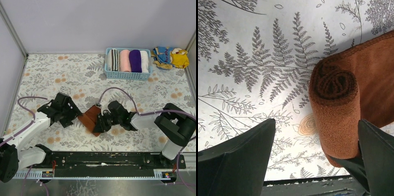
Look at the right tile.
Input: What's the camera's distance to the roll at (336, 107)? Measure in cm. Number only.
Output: 16.2
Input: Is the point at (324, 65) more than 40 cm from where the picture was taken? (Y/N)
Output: N
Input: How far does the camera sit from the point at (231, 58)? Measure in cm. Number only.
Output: 15.8
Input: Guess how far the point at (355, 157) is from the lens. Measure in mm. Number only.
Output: 213
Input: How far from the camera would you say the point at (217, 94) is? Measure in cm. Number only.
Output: 17.1
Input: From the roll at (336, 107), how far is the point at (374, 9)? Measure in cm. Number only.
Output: 11.4
